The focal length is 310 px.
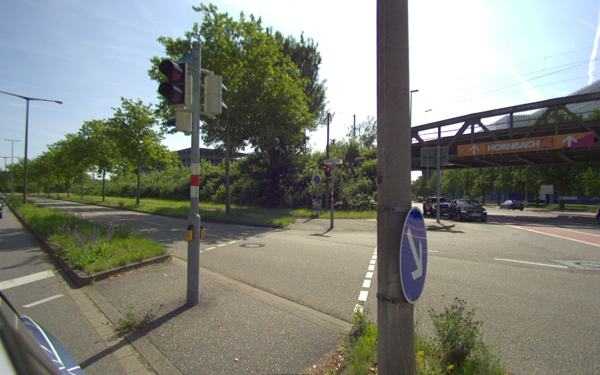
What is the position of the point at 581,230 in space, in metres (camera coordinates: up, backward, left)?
(-2.21, -16.04, -14.72)

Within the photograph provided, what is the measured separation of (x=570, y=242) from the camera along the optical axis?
11614 mm

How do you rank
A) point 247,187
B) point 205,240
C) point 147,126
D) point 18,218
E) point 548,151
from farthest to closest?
1. point 247,187
2. point 147,126
3. point 548,151
4. point 18,218
5. point 205,240

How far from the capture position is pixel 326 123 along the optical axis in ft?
97.9

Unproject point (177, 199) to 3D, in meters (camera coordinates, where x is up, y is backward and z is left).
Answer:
(-2.06, -49.39, 18.58)

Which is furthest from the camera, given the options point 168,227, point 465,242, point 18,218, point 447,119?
point 447,119

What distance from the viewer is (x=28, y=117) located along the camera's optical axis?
29177mm

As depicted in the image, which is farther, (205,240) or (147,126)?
(147,126)

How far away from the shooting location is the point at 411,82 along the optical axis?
1.94 metres

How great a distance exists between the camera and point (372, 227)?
1671 centimetres

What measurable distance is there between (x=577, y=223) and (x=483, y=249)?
657 inches

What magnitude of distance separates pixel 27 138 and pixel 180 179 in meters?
29.7

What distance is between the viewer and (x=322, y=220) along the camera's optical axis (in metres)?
20.7

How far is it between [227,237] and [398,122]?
10467mm

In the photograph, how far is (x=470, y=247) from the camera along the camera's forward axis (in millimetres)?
10137

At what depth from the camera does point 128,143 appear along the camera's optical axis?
32928 millimetres

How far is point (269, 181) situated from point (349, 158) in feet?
29.7

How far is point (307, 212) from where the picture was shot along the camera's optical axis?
1045 inches

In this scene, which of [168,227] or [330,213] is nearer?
[168,227]

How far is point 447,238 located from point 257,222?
918cm

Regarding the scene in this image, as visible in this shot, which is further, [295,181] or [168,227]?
[295,181]

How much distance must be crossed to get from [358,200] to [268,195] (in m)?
12.0

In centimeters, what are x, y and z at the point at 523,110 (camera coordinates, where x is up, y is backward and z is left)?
(589, -2479, -1817)
